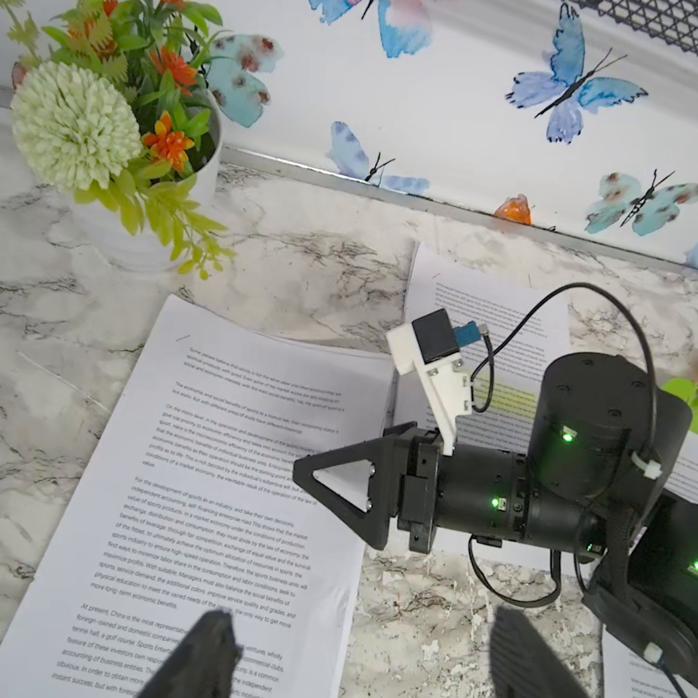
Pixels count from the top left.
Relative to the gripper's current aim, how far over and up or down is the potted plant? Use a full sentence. Depth aside, aligning with the potted plant needs a move of 5.3 inches left and 3.9 inches up.
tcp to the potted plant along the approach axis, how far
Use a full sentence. The fingertips would come level with the potted plant after a forward move of 8.8 inches.
